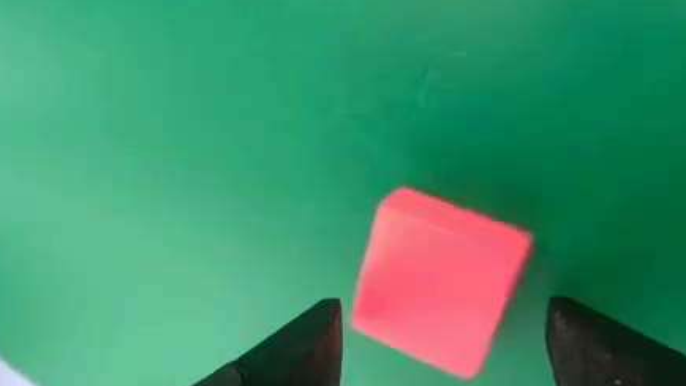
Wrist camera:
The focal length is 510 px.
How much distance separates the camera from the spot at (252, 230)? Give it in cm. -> The camera is 14.6 centimetres from the spot at (252, 230).
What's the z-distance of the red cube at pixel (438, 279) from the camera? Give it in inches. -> Its depth is about 4.0 inches.
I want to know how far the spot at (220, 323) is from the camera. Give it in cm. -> 16.4 centimetres or so.
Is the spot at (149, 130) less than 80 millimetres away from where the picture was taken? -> no
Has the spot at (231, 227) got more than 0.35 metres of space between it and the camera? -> no
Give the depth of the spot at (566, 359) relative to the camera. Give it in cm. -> Its depth is about 8.8 centimetres.
